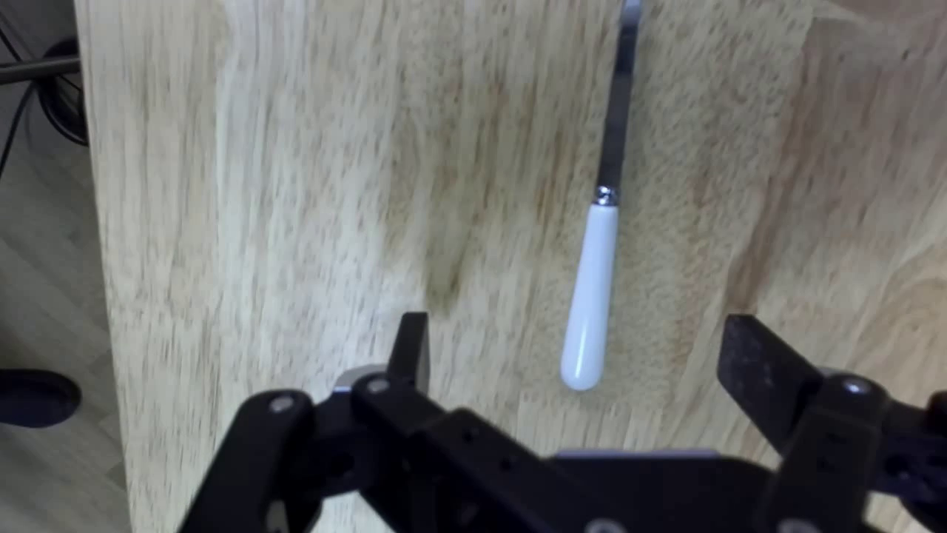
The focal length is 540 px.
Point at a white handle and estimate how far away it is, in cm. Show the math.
Position in the image: (587, 330)
Edge pixels: (573, 295), (609, 299)
Size in the image = √((609 − 573)² + (299 − 295)²) = 36 px
Physical size ≈ 1.1 cm
Depth = focal length × physical size / size in the image = 540 × 1.1 / 36 = 16.5 cm
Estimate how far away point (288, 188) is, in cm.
16.0
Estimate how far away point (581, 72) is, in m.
0.145
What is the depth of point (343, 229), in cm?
16.5
